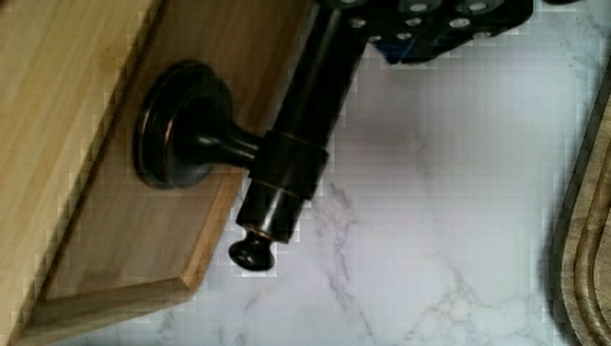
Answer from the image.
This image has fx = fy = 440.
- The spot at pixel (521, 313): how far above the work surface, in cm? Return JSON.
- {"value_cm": 0.0}
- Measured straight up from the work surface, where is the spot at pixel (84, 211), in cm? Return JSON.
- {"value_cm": 11.7}
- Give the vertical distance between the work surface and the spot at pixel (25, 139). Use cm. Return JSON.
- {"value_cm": 12.9}
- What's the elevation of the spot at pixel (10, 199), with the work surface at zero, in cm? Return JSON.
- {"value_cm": 12.9}
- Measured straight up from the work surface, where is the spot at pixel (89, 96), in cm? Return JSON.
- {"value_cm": 12.9}
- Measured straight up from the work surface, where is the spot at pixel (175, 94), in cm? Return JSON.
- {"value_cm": 10.7}
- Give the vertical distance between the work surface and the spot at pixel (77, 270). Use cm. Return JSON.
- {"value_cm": 10.7}
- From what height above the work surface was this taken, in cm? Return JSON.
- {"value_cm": 23.9}
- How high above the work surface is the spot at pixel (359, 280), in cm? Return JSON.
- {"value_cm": 0.0}
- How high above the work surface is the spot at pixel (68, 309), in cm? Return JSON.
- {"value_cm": 10.6}
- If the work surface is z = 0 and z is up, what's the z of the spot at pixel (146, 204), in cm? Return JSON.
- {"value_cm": 8.4}
